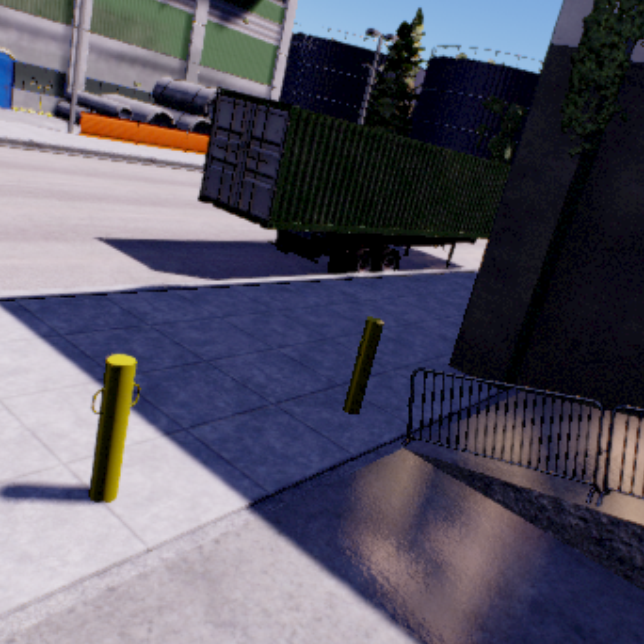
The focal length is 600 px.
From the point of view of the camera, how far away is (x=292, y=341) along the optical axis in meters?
9.17

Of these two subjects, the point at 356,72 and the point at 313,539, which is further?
the point at 356,72

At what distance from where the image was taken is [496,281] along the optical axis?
29.7ft

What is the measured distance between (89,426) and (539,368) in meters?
6.57

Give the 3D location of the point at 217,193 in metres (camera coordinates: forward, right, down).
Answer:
(13.07, -2.20, -2.77)

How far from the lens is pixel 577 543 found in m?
5.62

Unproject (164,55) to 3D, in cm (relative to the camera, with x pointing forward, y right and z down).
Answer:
(4030, -1021, -1754)

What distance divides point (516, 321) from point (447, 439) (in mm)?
3023

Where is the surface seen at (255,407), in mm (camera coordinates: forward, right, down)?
(6886, -737, 971)

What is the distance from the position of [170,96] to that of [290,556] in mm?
38574

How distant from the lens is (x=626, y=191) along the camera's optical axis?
8.21m

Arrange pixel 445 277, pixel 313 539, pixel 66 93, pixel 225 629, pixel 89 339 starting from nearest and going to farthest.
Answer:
pixel 225 629 < pixel 313 539 < pixel 89 339 < pixel 445 277 < pixel 66 93

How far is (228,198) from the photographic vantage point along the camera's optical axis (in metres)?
12.8

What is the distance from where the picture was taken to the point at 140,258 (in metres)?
12.5

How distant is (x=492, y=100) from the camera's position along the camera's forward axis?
55538 mm

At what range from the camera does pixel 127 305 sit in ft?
29.7

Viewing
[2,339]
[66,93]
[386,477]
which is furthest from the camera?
[66,93]

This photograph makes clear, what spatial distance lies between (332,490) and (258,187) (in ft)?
26.0

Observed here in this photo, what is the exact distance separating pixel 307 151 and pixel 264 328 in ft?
15.0

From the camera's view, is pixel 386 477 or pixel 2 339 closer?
pixel 386 477

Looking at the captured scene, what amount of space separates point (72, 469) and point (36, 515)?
0.62 meters

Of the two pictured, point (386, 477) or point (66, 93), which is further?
point (66, 93)

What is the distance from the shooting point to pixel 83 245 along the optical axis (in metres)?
12.5
